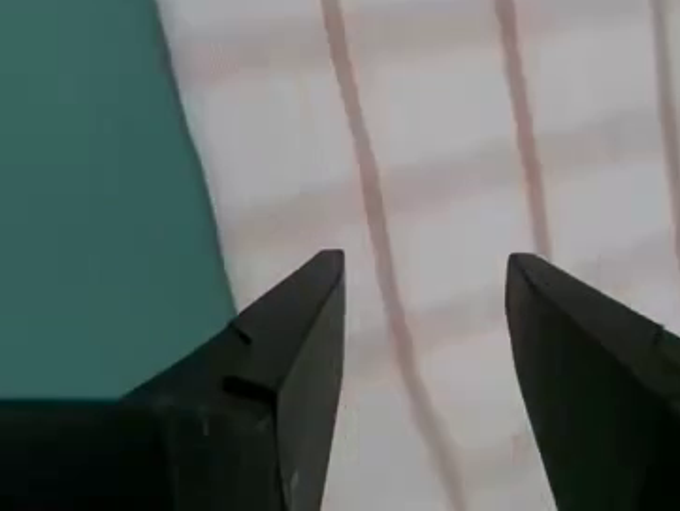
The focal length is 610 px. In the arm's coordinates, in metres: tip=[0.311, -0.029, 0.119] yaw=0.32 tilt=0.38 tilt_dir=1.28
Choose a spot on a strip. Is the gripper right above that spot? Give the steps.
Strip: pixel (424, 415)
Spot straight below the gripper: (325, 210)
Gap right in the image ~ 0.042 m
Gap up in the image ~ -0.084 m
Image right, in the arm's axes = (cos(yaw), sin(yaw)) = (cos(0.32), sin(0.32)) = (0.949, 0.315)
Image up, in the arm's axes = (-sin(yaw), cos(yaw)) = (-0.315, 0.949)
Move = gap right * image right + gap up * image up = 0.042 * (0.949, 0.315) + (-0.084) * (-0.315, 0.949) = (0.066, -0.066) m
Goal = tip + move = (0.311, -0.029) + (0.066, -0.066) = (0.377, -0.095) m
Distance to move = sqrt(0.066**2 + (-0.066)**2) = 0.093 m
Lined up (within 0.02 m)? 0.093 >= 0.02, so no
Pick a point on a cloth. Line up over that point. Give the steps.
Cloth: pixel (462, 2)
Spot straight below the gripper: (325, 210)
Gap right in the image ~ 0.050 m
Gap up in the image ~ 0.076 m
Image right, in the arm's axes = (cos(yaw), sin(yaw)) = (cos(0.32), sin(0.32)) = (0.949, 0.315)
Image up, in the arm's axes = (-sin(yaw), cos(yaw)) = (-0.315, 0.949)
Move = gap right * image right + gap up * image up = 0.050 * (0.949, 0.315) + 0.076 * (-0.315, 0.949) = (0.024, 0.088) m
Goal = tip + move = (0.311, -0.029) + (0.024, 0.088) = (0.335, 0.059) m
Distance to move = sqrt(0.024**2 + 0.088**2) = 0.091 m
Already lined up (within 0.02 m)? 0.091 >= 0.02, so no
